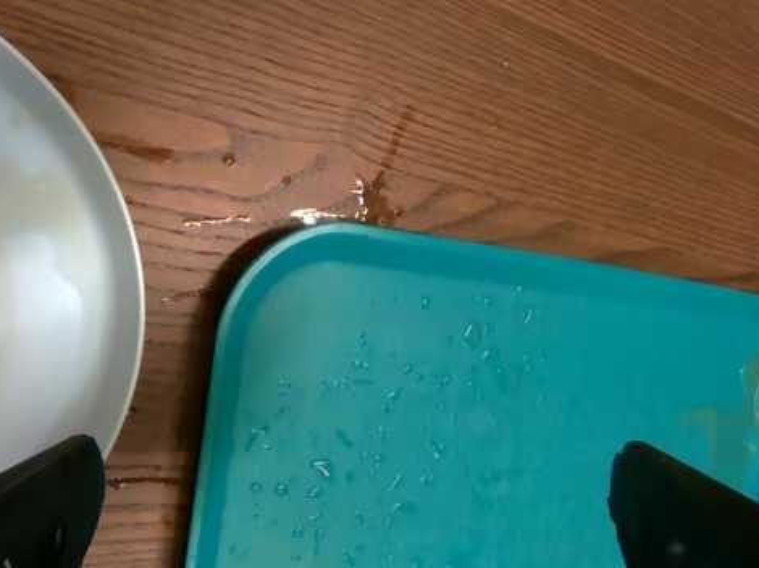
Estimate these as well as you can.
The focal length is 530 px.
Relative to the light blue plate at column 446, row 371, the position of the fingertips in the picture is lower.
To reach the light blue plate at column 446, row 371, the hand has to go right.
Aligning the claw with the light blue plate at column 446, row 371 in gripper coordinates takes 0.042 m right and 0.075 m down.
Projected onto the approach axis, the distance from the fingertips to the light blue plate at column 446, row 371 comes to 0.131 m.
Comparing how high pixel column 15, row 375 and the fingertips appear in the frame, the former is higher.
